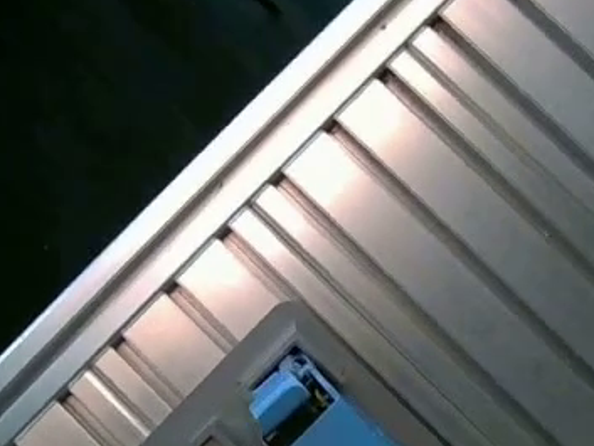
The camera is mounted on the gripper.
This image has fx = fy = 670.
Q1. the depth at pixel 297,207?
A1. 13.8in

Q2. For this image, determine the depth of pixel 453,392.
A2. 13.3in

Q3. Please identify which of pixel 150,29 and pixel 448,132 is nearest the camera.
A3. pixel 448,132

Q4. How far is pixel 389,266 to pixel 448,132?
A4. 3.0in

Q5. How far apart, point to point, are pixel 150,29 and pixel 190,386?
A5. 38.2in

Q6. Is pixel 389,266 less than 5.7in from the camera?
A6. nope

